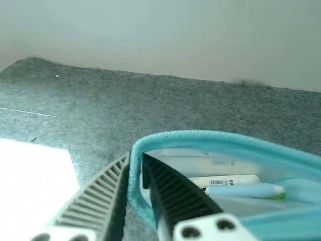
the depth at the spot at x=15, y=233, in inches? 10.2 in
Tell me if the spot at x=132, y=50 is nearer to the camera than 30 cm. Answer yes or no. no
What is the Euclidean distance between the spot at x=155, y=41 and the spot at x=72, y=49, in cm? 21.1 cm
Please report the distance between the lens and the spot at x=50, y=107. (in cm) 44.9 cm
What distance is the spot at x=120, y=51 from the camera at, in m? 0.540 m
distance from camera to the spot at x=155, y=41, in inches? 20.0 in
